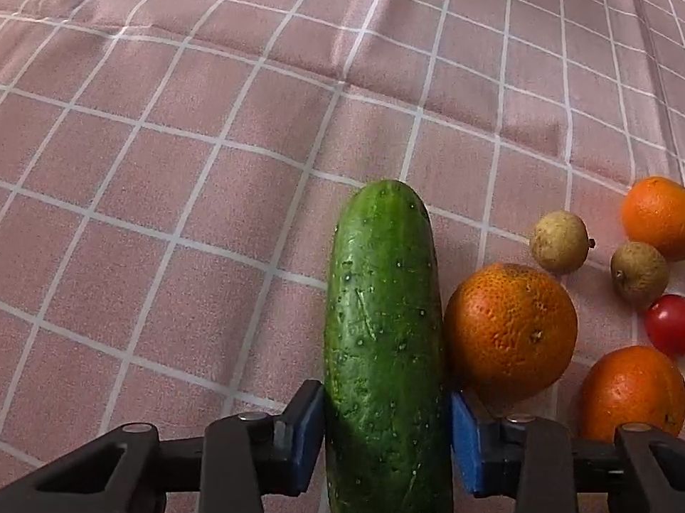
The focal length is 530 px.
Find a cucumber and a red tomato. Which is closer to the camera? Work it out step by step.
Cucumber: at (387, 418), depth ≈ 12.9 cm
Red tomato: at (675, 322), depth ≈ 19.8 cm
Compare the depths: 12.9 < 19.8
Closer: cucumber
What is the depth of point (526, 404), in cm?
18.7
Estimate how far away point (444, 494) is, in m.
0.129
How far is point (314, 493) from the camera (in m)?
0.158
